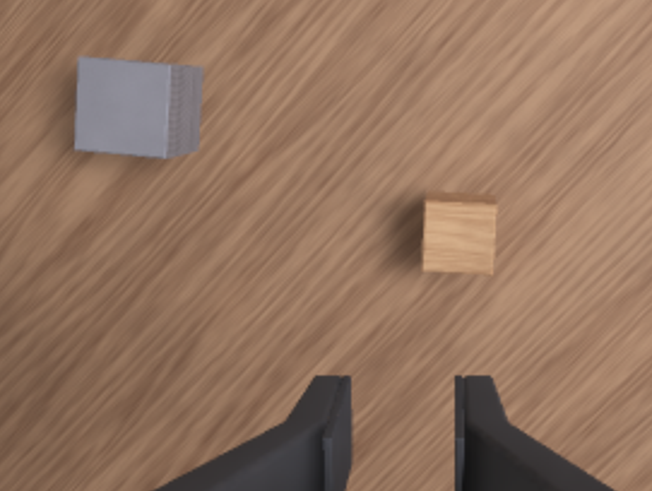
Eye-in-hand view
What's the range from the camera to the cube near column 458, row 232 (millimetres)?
348 mm

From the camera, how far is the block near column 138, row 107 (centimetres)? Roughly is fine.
35 cm

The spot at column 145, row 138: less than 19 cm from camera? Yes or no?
no

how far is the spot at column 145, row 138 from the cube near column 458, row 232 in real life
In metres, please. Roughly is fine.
0.15 m

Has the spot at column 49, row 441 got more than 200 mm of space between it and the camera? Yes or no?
yes

